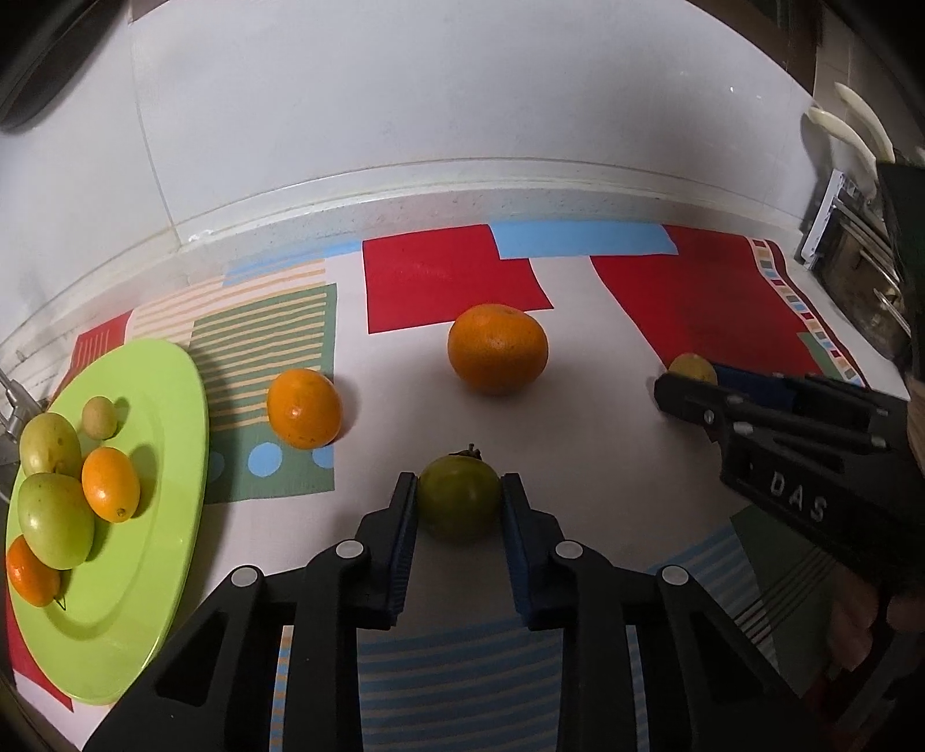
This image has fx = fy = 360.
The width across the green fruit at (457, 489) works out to 2.9 cm.
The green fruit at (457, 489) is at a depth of 10.4 cm.
